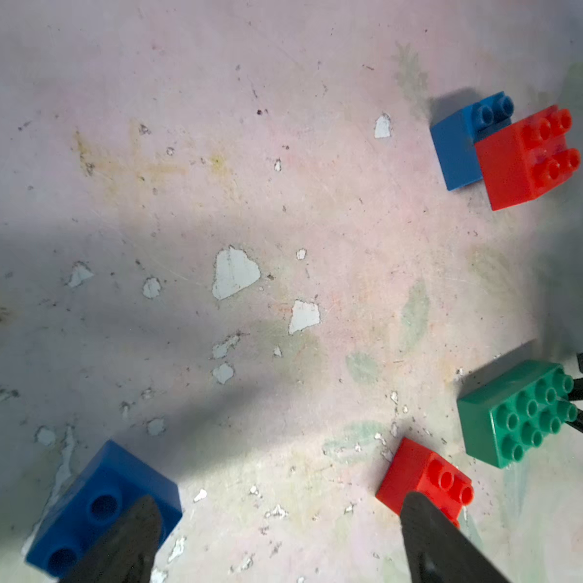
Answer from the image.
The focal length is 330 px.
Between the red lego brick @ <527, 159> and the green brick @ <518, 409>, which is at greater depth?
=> green brick
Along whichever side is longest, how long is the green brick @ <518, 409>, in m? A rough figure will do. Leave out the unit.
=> 0.07
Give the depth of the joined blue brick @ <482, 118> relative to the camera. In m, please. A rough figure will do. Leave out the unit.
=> 0.15
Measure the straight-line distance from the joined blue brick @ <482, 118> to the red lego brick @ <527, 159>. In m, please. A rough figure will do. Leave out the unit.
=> 0.03
